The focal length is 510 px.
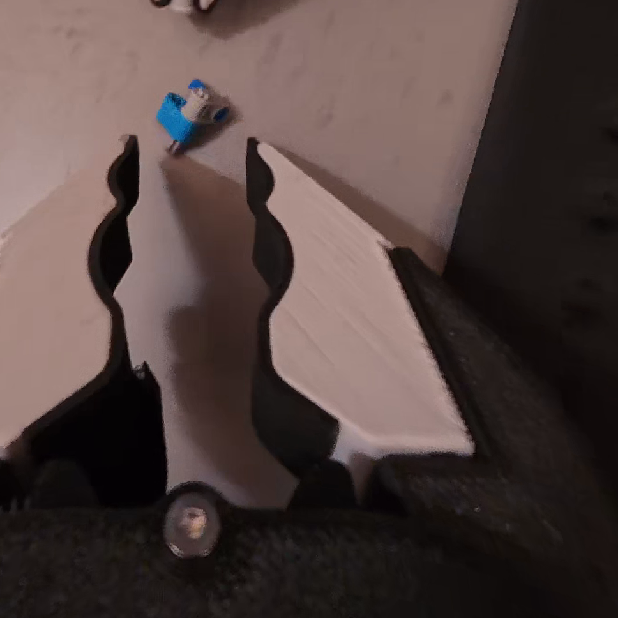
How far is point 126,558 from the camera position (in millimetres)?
53

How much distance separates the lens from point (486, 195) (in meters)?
0.145

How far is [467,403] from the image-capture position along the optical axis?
0.078 m

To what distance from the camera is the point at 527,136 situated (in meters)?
0.139

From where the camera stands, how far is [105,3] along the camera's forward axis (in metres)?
0.149

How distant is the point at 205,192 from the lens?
154 mm

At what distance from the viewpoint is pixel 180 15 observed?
0.492ft

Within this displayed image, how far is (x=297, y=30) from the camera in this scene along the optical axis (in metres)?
0.151

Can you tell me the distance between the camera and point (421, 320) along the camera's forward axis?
87mm
